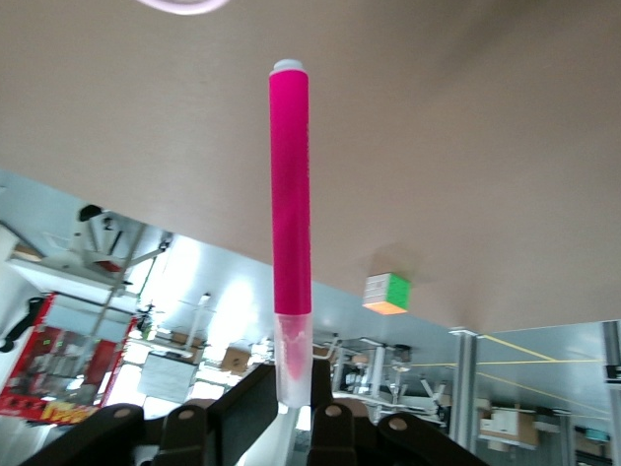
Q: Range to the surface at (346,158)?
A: I'd say 0.421 metres.
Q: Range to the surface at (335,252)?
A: I'd say 0.662 metres.
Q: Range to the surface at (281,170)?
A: I'd say 0.138 metres.
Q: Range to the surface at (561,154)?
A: I'd say 0.348 metres.
